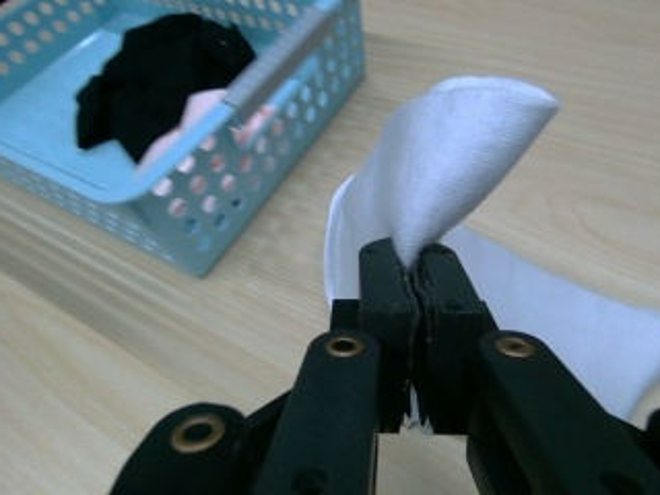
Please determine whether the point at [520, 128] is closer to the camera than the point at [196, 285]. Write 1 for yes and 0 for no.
1
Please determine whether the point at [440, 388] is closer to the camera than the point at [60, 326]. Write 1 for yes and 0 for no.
1
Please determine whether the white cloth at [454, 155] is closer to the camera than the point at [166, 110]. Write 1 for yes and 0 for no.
1
